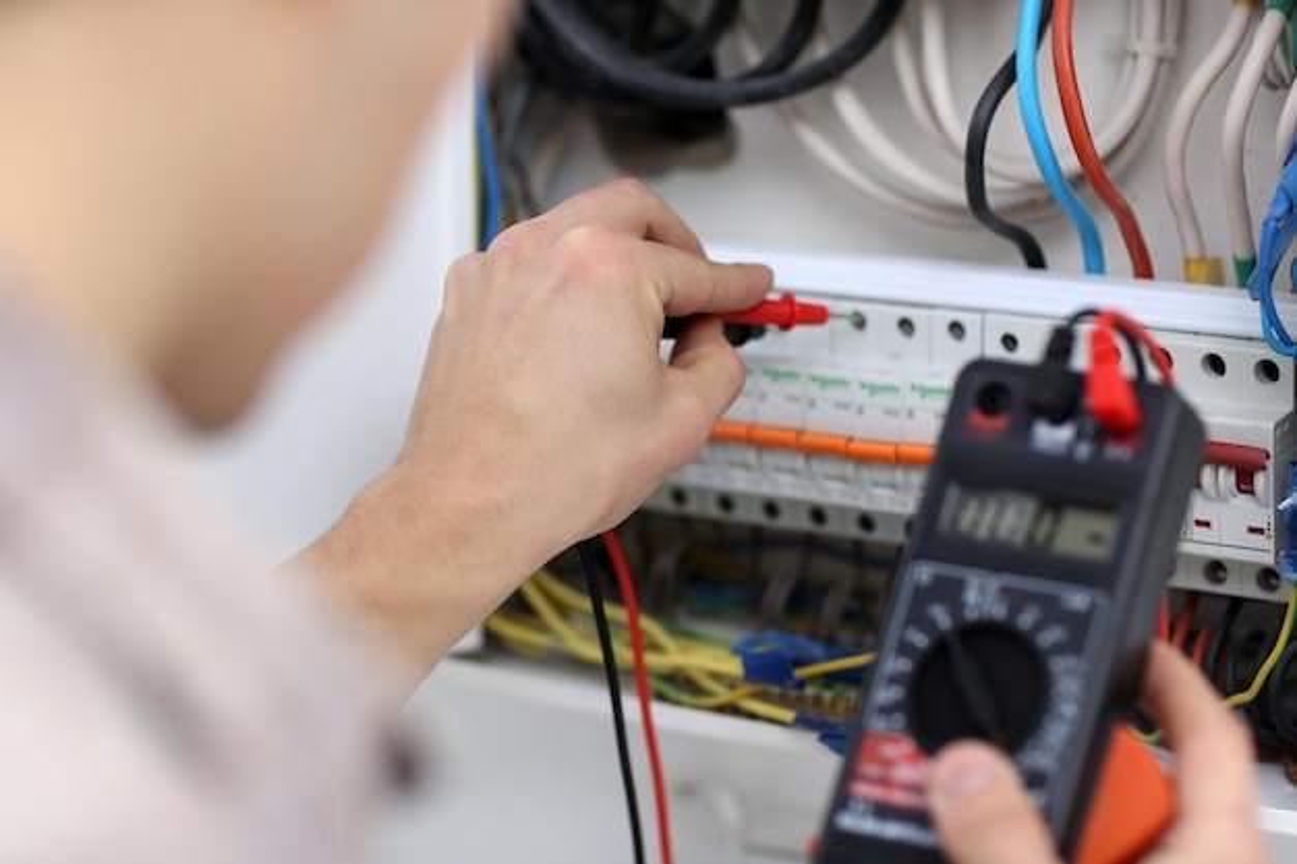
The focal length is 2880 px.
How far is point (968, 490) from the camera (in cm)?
81.5
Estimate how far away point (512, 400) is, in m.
0.936
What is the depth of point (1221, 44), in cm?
101.8
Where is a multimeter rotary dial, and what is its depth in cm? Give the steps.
Position in the image: (987, 664)
Edges: (879, 666), (1090, 659)
Size in the image = √((1090 - 879)² + (666 - 659)²) = 211 px
Real size ≈ 5.8 cm
Distance from the camera = focal length · real size / size in the image = 2880 · 5.8 / 211 = 79.2 cm
